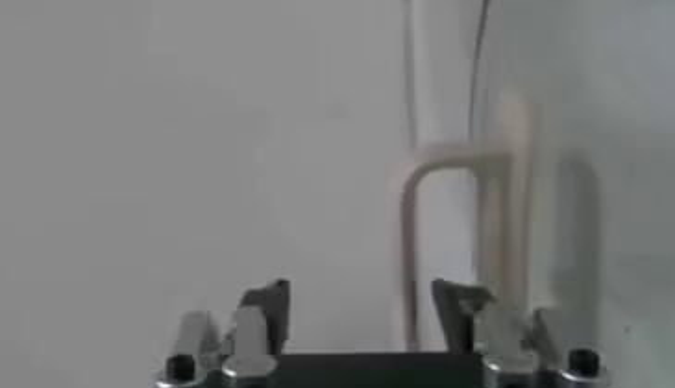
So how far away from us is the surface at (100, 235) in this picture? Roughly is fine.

Around 24 inches.

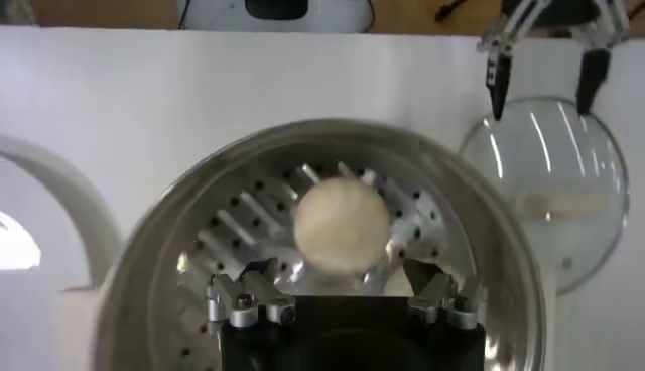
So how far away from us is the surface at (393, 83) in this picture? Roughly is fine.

Around 17 inches.

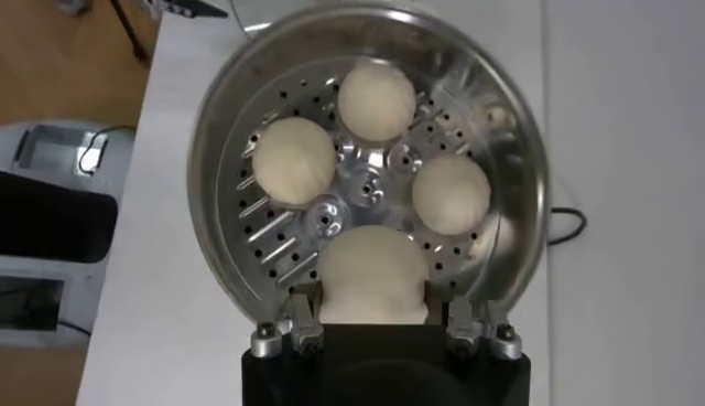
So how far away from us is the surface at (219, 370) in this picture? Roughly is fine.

Around 17 inches.

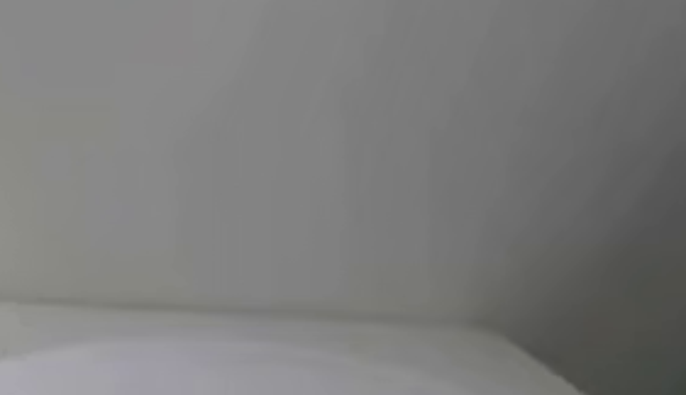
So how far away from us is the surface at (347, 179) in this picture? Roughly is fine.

Around 26 inches.

